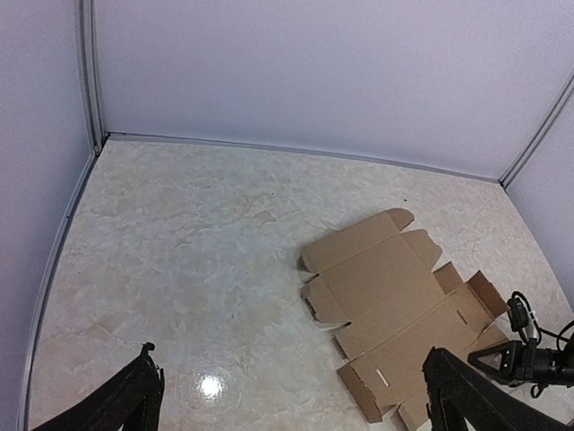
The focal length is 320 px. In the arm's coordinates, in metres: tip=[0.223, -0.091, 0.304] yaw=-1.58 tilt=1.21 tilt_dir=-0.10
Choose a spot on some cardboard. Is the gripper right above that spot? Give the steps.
Cardboard: pixel (397, 309)
Spot straight below the gripper: (231, 429)
Error right in the picture ≈ 0.248 m
Error up in the picture ≈ 0.180 m
Picture right, in the arm's axes = (cos(yaw), sin(yaw)) = (cos(-1.58), sin(-1.58)) = (-0.009, -1.000)
Picture up, in the arm's axes = (-sin(yaw), cos(yaw)) = (1.000, -0.009)
Move = error right × picture right + error up × picture up = 0.248 × (-0.009, -1.000) + 0.180 × (1.000, -0.009) = (0.178, -0.250) m
Target = tip + move = (0.223, -0.091) + (0.178, -0.250) = (0.401, -0.341) m
Length of the move = √(0.178² + (-0.250)²) = 0.307 m
Lined up (within 0.02 m)? 0.307 ≥ 0.02, so no
